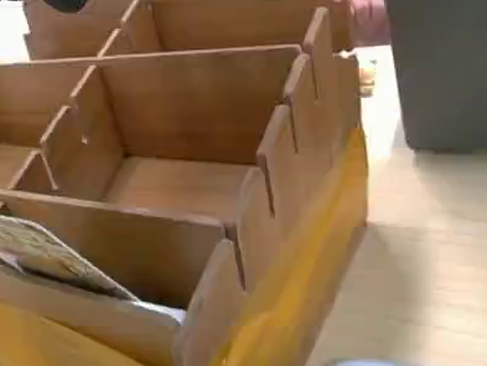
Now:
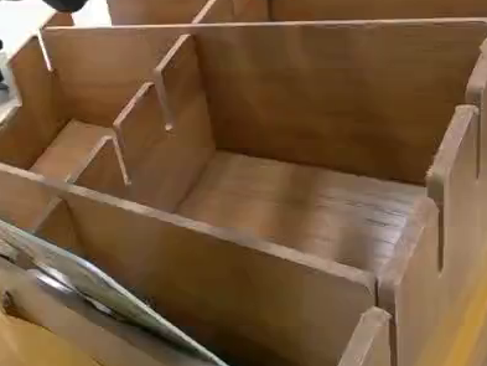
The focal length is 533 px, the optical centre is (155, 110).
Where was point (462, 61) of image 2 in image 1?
[281, 75]
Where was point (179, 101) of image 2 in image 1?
[91, 119]
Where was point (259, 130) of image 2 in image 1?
[157, 138]
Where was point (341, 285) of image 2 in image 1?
[205, 231]
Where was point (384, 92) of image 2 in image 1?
[241, 100]
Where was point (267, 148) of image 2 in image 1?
[164, 151]
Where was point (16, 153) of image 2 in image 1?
out of view
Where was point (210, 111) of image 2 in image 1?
[117, 125]
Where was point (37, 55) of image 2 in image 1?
out of view
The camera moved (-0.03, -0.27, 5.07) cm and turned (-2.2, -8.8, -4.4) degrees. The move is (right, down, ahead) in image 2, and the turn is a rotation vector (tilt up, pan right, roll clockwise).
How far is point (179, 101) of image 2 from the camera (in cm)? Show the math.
Same point in image 1: (91, 119)
Lens distortion: small
Corrected for the turn = (91, 119) rotated by (2.2, 8.8, 4.4) degrees = (173, 97)
Disparity in x = 173 − 179 = -6 px, too small to triangulate
Depth by eye ≈ 19.8 cm
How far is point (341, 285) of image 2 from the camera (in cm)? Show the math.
Same point in image 1: (205, 231)
Lens distortion: small
Corrected for the turn = (205, 231) rotated by (2.2, 8.8, 4.4) degrees = (280, 219)
Disparity in y = 219 − 285 = -66 px
Pixels from centre = 219 − 110 = 109 px
Depth = (focal length × move down − pixels from centre × move ahead) / disparity = (533 × (-0.27) − 109 × 5.07) / (-66) = (-143.91 − 552.63) / (-66) = -696.54 / (-66) = 10.6 cm
